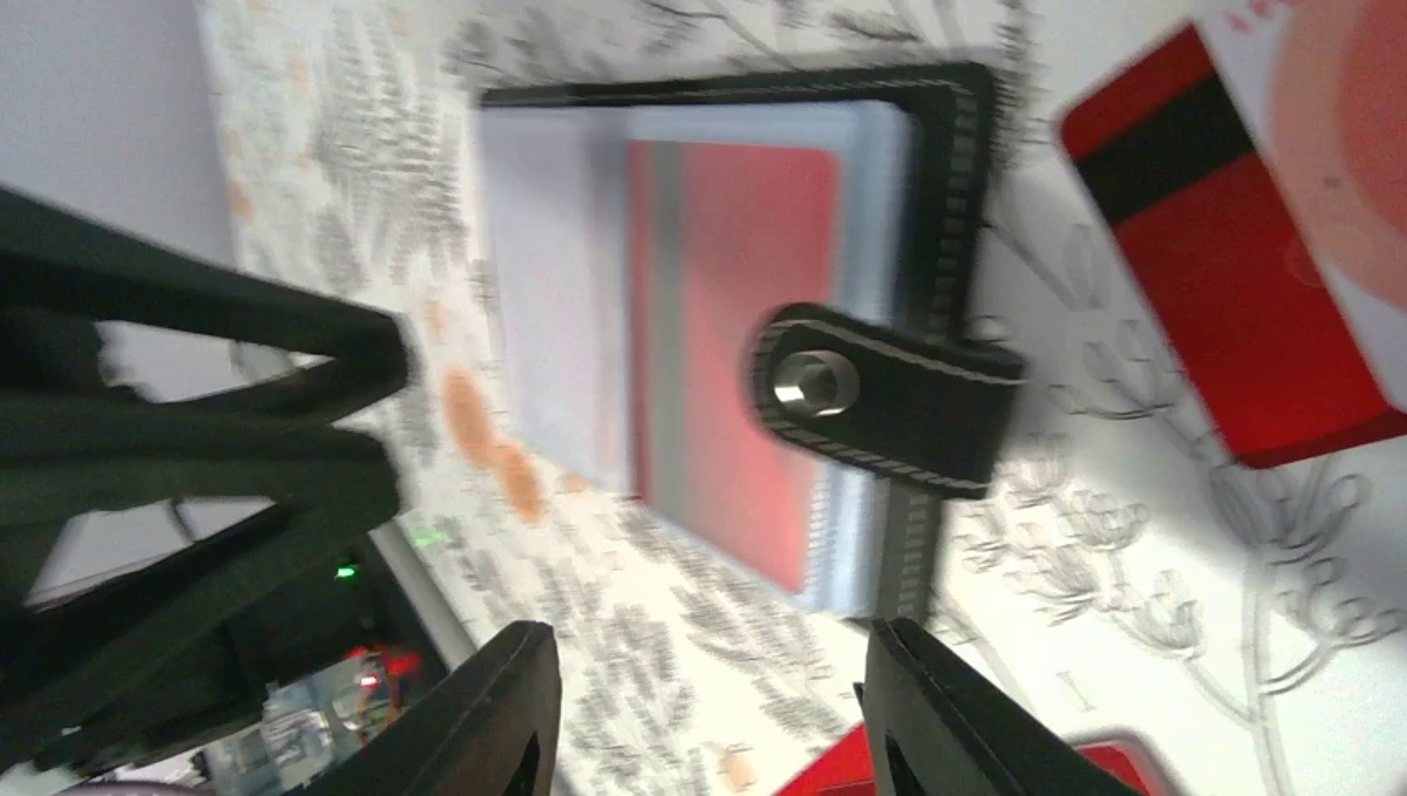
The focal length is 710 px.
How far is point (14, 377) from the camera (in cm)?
12.4
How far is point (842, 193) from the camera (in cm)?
11.5
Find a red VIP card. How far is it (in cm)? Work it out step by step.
Location: (1175, 174)
Edges: (1121, 74), (1326, 451)
Size in pixels = sqrt((1326 - 1121)^2 + (451 - 74)^2) = 429 px
Physical size: about 5.3 cm
Depth = focal length * physical size / size in pixels = 710 * 5.3 / 429 = 8.8 cm
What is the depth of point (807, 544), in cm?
13.9
